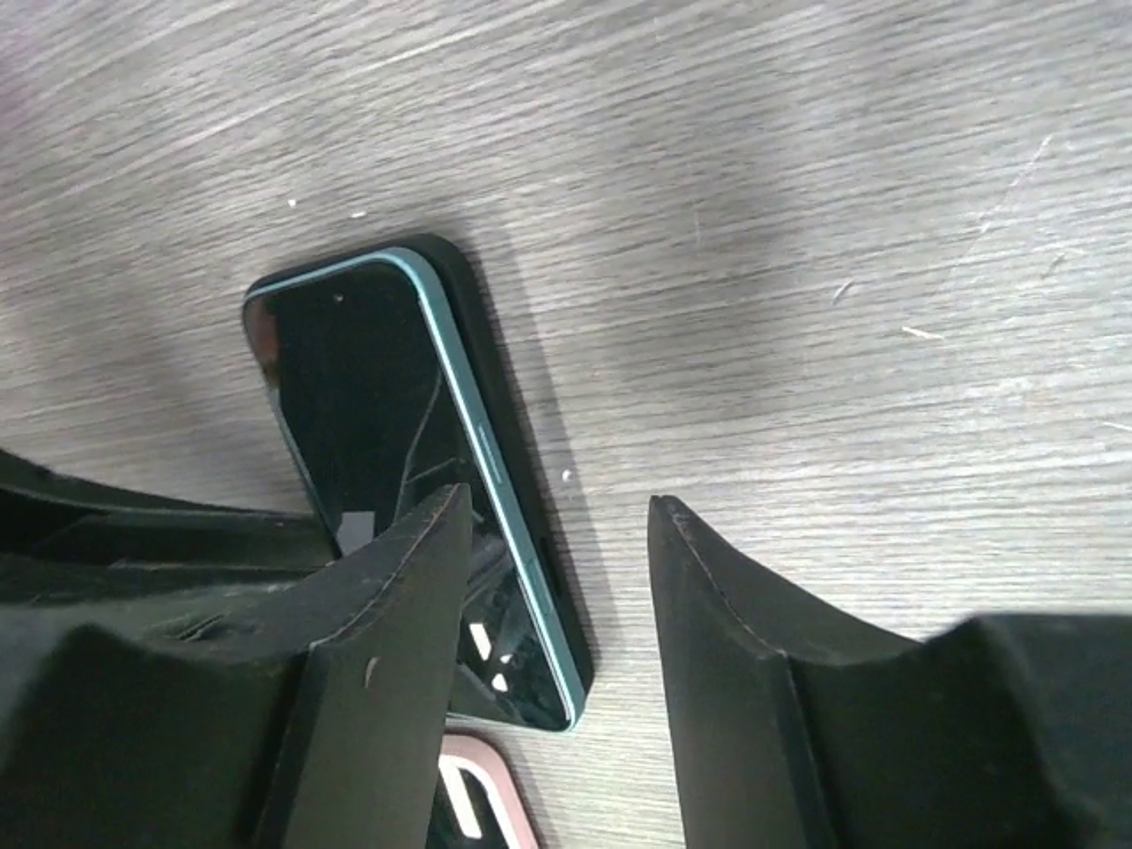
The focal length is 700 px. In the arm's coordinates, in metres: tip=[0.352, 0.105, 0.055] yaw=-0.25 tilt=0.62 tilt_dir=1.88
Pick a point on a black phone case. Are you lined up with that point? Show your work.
Black phone case: at (450, 264)
Going straight down, the gripper lands at: (613, 441)
Error right in the image: about -0.042 m
Error up in the image: about 0.046 m
Image right, in the arm's axes = (cos(yaw), sin(yaw)) = (cos(-0.25), sin(-0.25)) = (0.969, -0.247)
Image up, in the arm's axes = (-sin(yaw), cos(yaw)) = (0.247, 0.969)
Move = error right * image right + error up * image up = -0.042 * (0.969, -0.247) + 0.046 * (0.247, 0.969) = (-0.029, 0.055) m
New position = tip + move = (0.352, 0.105) + (-0.029, 0.055) = (0.323, 0.160) m
Length of the move = sqrt((-0.029)^2 + 0.055^2) = 0.062 m
Lined up (within 0.02 m)? 0.062 >= 0.02, so no
